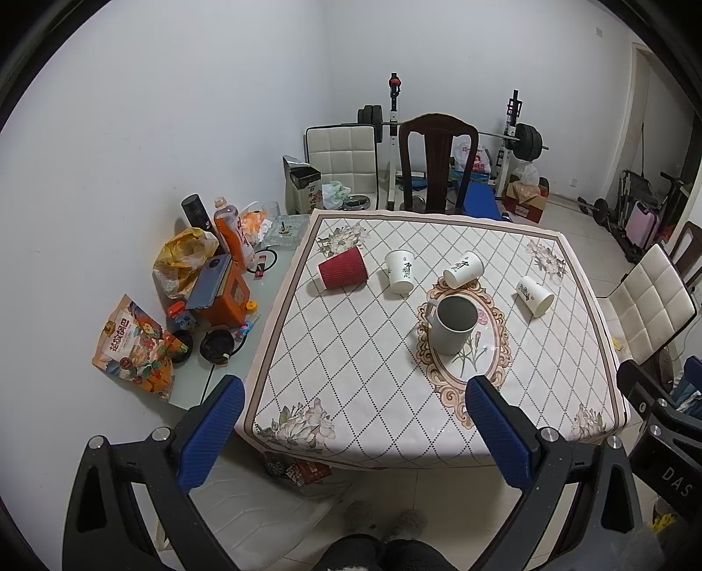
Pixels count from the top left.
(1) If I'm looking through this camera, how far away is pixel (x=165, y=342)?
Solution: approximately 0.495 metres
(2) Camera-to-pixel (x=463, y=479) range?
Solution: approximately 0.890 metres
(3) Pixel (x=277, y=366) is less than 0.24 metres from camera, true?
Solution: no
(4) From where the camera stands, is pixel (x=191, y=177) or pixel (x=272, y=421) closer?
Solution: pixel (x=272, y=421)
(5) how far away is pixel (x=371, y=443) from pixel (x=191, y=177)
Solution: approximately 0.776 metres
